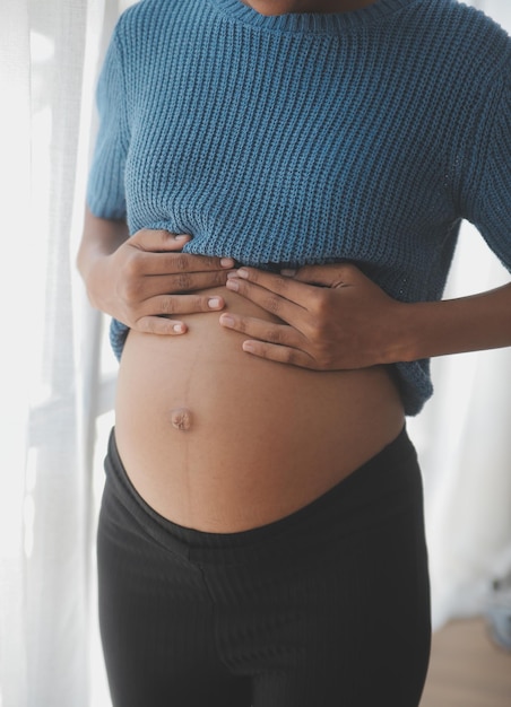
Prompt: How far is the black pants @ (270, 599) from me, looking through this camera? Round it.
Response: Approx. 53 inches

